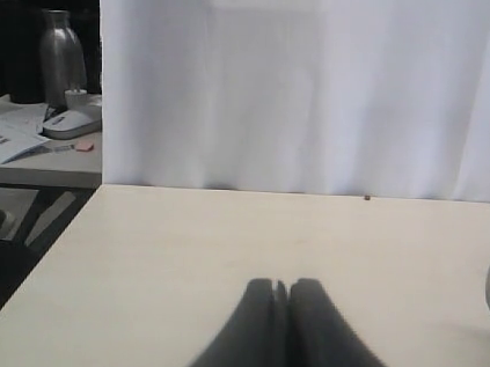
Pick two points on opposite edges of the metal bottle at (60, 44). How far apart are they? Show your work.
Actual size ≈ 12.6 cm
Endpoints: (56, 10), (66, 89)
Size in pixels = sqrt((66 - 56)^2 + (89 - 10)^2) = 80 px
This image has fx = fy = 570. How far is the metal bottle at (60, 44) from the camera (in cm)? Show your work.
Depth = focal length * actual size / size in pixels = 570 * 12.6 / 80 = 89.8 cm
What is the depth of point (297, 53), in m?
0.630
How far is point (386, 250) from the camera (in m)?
0.591
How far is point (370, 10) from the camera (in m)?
0.610
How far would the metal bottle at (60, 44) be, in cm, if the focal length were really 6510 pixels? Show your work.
Depth = focal length * actual size / size in pixels = 6510 * 12.6 / 80 = 1025.3 cm
